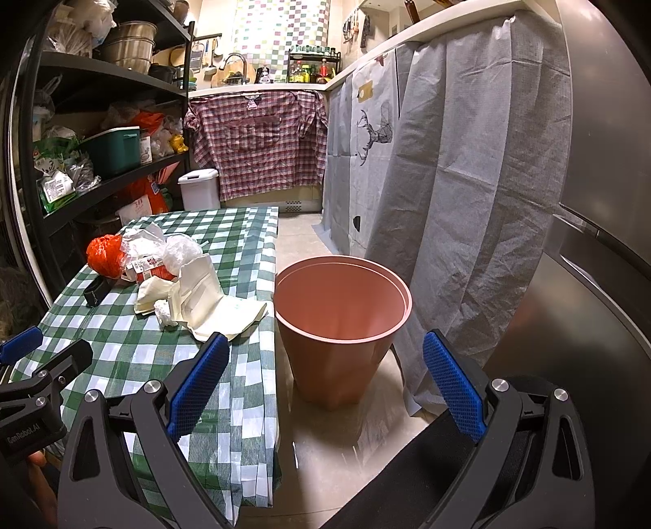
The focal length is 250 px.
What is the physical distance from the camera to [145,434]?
1.73 inches

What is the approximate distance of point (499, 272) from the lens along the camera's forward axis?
0.944 feet

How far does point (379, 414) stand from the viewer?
0.49 metres

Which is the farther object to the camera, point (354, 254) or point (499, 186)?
point (354, 254)

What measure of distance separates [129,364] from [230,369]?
0.449 ft

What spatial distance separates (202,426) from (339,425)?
0.39m

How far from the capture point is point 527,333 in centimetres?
26.0

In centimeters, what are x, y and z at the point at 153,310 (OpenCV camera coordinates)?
(-24.7, 6.2, 29.4)

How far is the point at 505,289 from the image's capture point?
11.14 inches

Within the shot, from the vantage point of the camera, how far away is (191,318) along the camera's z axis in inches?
10.77

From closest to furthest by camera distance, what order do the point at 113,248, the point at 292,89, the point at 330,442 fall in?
the point at 113,248 → the point at 330,442 → the point at 292,89

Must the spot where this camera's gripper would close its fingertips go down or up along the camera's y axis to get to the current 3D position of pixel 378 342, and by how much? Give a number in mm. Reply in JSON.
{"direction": "down", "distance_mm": 70}

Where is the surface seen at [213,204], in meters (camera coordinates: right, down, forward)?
(-0.603, -0.338, 1.221)

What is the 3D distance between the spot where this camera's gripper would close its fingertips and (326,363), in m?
0.26

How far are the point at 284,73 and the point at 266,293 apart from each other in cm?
199.4

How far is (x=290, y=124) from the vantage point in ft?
4.08

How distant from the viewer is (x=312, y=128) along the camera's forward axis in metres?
1.26

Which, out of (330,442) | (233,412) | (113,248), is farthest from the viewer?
(330,442)

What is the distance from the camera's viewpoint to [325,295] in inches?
21.91

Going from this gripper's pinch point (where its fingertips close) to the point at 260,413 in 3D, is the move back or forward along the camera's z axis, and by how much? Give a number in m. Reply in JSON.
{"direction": "forward", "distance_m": 0.064}

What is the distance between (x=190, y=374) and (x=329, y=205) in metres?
1.25

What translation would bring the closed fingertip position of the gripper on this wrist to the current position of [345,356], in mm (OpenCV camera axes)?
(27, 92, 216)

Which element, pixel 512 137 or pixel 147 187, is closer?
pixel 512 137

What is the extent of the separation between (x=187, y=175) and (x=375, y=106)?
0.99 m

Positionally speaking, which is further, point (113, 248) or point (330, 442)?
point (330, 442)

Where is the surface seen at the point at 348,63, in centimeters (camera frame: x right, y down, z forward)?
(16.7, -144.6, 133.8)

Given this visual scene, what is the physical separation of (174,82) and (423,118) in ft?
4.47
